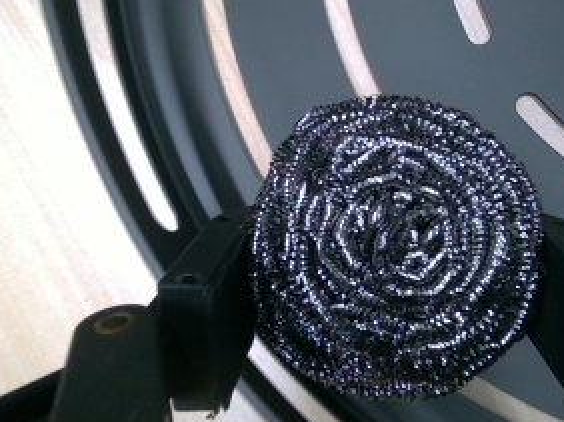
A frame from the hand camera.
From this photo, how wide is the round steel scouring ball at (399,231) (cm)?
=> Just about 4.6 centimetres.
